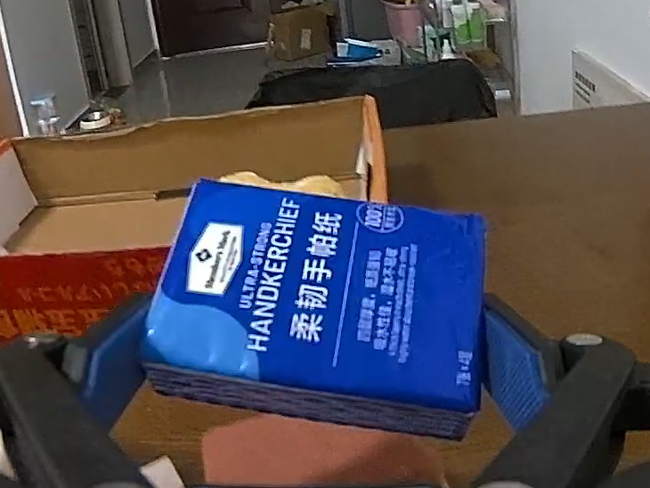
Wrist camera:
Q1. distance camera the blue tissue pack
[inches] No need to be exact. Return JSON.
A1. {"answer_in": 5}

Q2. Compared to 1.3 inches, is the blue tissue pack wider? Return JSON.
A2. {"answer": true}

